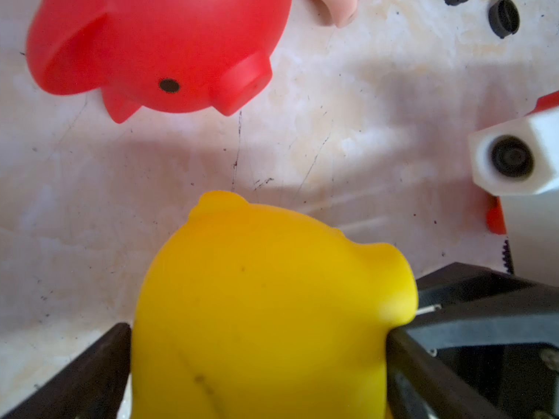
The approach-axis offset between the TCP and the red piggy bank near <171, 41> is 3.1 cm.
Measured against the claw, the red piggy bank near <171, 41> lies left.
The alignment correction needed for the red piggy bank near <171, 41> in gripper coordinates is 2.6 cm to the left and 9.3 cm up.
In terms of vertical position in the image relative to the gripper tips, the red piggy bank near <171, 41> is further up.
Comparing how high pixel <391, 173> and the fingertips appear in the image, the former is higher.
